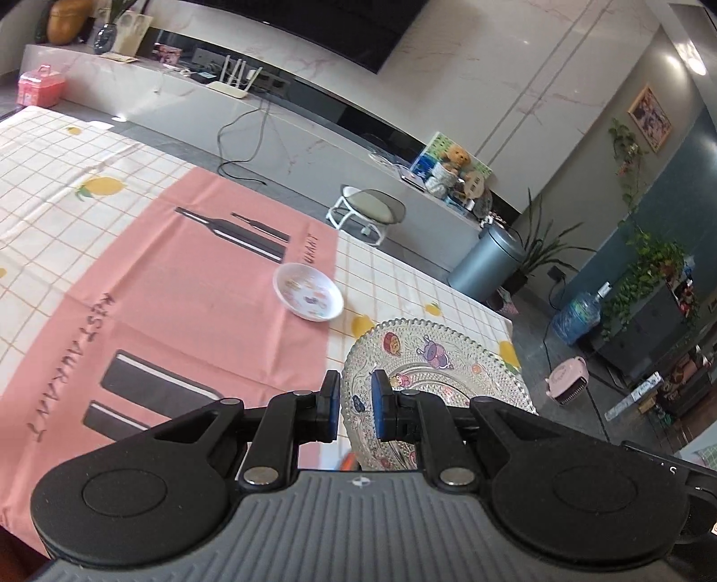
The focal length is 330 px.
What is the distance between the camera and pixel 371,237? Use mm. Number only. 1427
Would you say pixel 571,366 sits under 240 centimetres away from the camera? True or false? True
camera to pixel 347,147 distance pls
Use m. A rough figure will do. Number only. 1.51
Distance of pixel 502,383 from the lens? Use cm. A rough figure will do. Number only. 20
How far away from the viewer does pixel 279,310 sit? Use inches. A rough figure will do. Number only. 16
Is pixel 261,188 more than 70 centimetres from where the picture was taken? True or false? True
